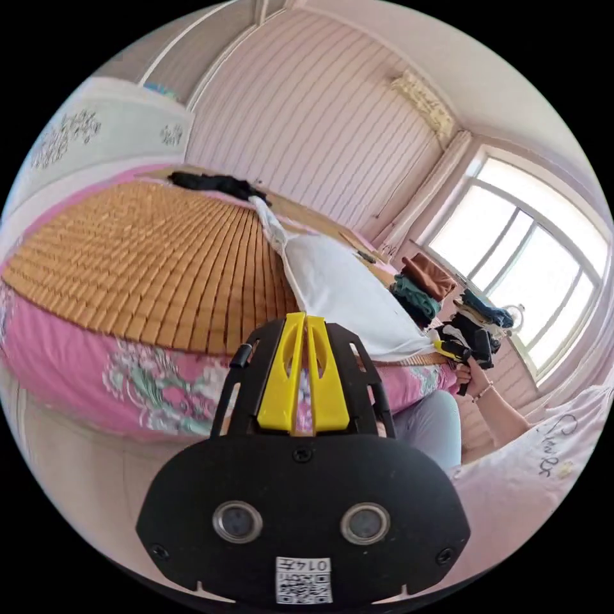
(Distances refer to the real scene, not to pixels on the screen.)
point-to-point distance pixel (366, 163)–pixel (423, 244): 133 cm.
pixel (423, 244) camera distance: 213 cm.
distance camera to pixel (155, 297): 23 cm.
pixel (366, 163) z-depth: 159 cm.
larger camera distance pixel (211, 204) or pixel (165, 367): Pixel (211, 204).
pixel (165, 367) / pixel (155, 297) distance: 12 cm.
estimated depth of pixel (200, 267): 33 cm.
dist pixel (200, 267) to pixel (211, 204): 54 cm.
